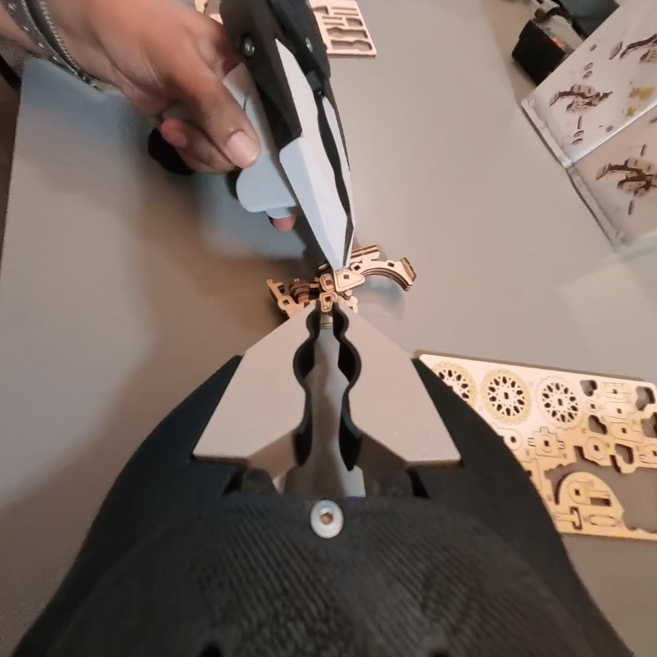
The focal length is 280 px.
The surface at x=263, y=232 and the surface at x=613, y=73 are 31.2 cm apart.
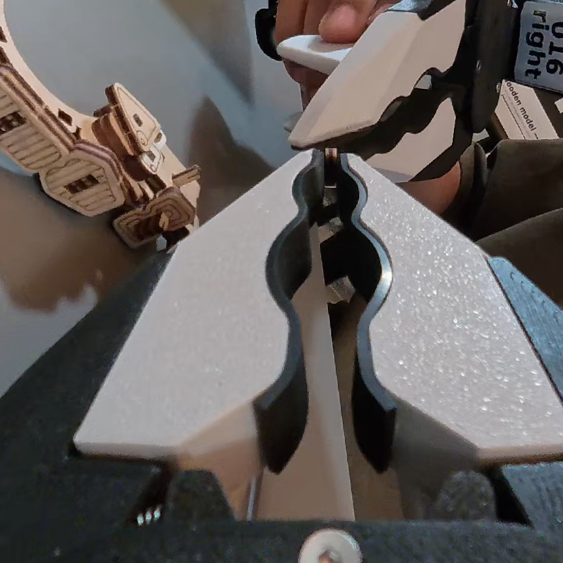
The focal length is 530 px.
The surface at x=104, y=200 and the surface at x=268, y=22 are 16.6 cm apart.
